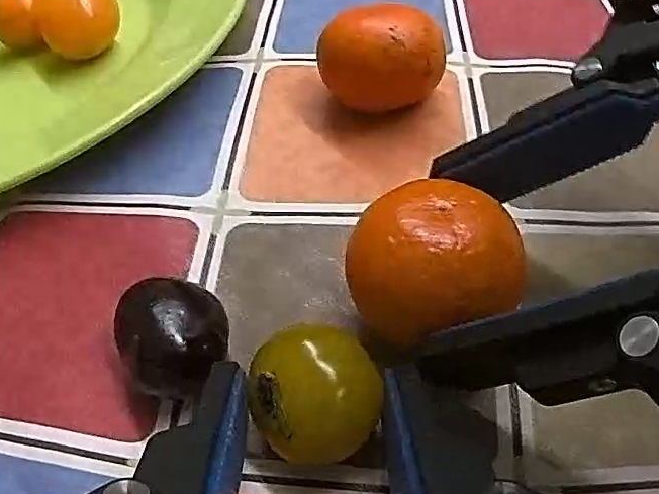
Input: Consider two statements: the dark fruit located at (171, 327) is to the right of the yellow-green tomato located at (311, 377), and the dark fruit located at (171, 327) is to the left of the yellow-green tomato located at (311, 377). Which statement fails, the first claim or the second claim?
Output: the first claim
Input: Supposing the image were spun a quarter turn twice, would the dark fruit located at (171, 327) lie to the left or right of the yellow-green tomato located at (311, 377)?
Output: right
